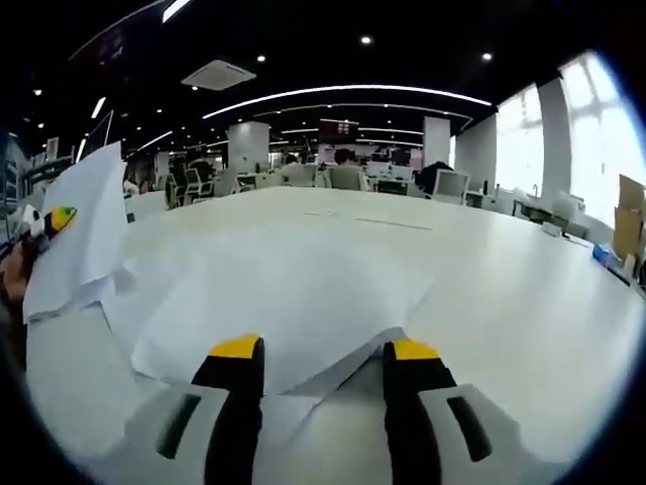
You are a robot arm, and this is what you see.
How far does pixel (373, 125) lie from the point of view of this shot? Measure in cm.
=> 508.2 centimeters
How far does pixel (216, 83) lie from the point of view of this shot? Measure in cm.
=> 244.8 centimeters
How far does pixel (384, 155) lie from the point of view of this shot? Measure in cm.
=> 516.0 centimeters
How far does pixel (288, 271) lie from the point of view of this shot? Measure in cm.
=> 21.7 centimeters
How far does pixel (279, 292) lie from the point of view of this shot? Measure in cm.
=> 17.7 centimeters
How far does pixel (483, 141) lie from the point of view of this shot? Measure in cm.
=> 349.2 centimeters
